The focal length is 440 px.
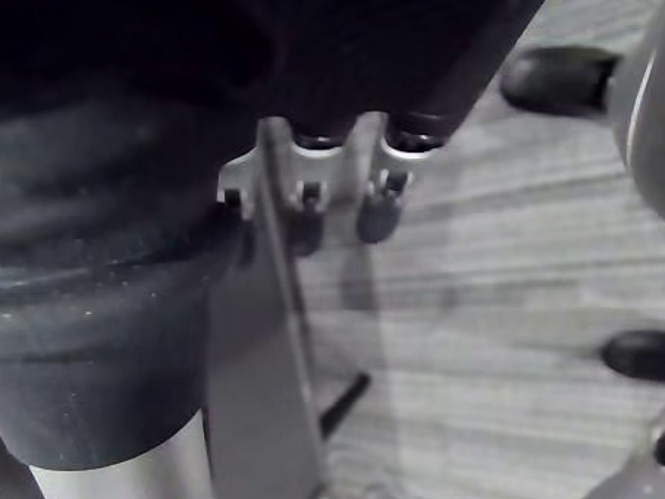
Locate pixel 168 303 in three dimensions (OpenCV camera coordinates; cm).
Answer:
(-2.3, 0.7, 5.8)

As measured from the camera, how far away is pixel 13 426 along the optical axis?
0.192ft

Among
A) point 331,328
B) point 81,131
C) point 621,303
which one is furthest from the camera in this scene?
point 331,328

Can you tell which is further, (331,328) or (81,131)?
(331,328)

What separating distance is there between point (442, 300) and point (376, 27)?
655mm

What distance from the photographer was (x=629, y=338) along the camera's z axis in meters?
0.598

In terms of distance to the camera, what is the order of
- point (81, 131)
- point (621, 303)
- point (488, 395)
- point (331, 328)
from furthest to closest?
point (331, 328), point (488, 395), point (621, 303), point (81, 131)

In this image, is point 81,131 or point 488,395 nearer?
point 81,131

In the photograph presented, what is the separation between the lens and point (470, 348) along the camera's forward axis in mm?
701

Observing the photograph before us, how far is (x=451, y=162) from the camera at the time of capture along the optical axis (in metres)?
0.632

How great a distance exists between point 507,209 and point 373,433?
487 mm

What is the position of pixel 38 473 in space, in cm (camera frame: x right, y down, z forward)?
(-4.9, 3.7, 6.4)

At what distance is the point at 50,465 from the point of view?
61 millimetres

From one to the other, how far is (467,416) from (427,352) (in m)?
0.126

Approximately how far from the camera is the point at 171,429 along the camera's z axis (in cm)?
6.8

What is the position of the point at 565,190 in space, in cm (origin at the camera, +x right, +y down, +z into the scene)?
(27.9, -6.9, 58.5)

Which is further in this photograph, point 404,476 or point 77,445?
point 404,476

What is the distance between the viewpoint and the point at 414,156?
0.151 metres

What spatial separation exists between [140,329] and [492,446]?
803 millimetres

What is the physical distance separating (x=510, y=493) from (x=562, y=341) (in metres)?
0.307

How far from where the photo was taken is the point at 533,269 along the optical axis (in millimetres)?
628

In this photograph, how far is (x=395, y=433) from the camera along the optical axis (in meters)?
0.817

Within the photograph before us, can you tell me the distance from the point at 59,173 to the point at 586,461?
0.812 m
